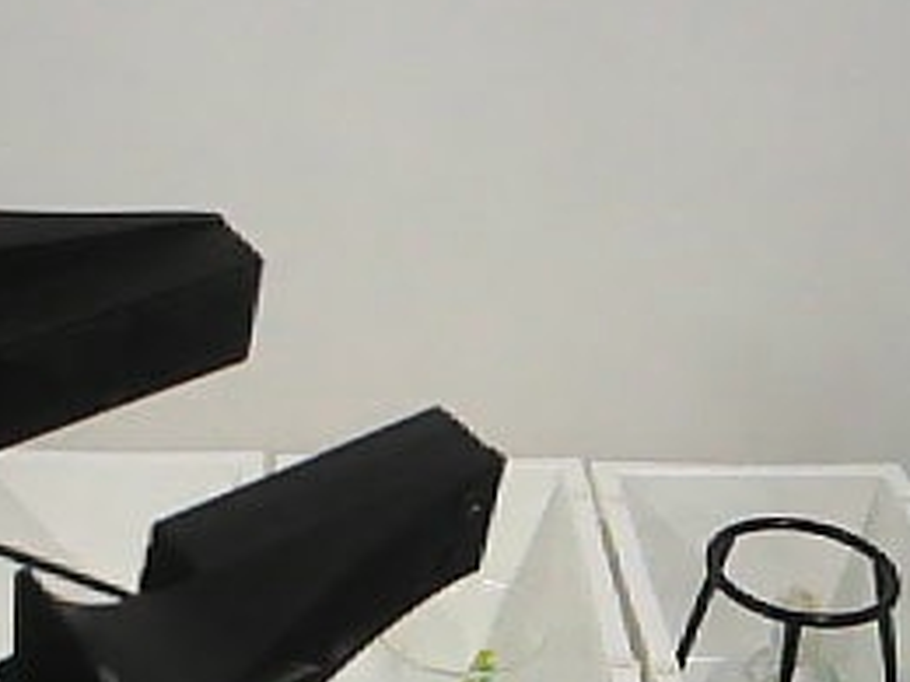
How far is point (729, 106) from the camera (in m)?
0.842
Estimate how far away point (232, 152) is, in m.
0.861
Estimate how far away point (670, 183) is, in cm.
86.0
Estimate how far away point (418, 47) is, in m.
0.838
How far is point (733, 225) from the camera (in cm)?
87.1
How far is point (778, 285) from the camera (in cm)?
88.1
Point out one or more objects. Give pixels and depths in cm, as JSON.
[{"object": "black wire tripod stand", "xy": [712, 557], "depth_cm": 85.8}]
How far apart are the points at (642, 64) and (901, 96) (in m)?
0.130
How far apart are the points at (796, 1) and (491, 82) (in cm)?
15.0
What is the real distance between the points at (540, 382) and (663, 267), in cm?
8.8
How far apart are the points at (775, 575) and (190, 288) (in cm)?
68.2
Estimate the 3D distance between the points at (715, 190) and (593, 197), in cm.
6.1
